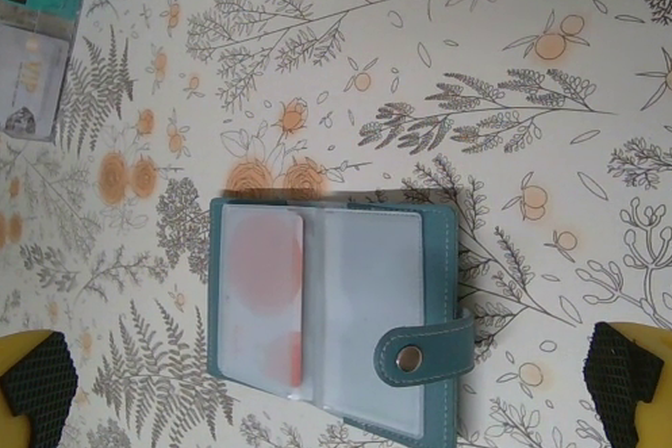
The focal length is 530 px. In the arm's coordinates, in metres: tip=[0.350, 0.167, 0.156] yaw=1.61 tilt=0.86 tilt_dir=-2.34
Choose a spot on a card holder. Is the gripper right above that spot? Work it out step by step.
Card holder: pixel (333, 298)
Going straight down, the gripper lands at: (556, 277)
Offset right in the image ≈ -0.101 m
Offset up in the image ≈ -0.013 m
Image right, in the arm's axes = (cos(yaw), sin(yaw)) = (cos(1.61), sin(1.61)) = (-0.039, 0.999)
Image up, in the arm's axes = (-sin(yaw), cos(yaw)) = (-0.999, -0.039)
Move = offset right × image right + offset up × image up = -0.101 × (-0.039, 0.999) + (-0.013) × (-0.999, -0.039) = (0.017, -0.100) m
Goal = tip + move = (0.350, 0.167) + (0.017, -0.100) = (0.367, 0.067) m
Distance to move = √(0.017² + (-0.100)²) = 0.101 m
Lined up (within 0.02 m)? 0.101 ≥ 0.02, so no
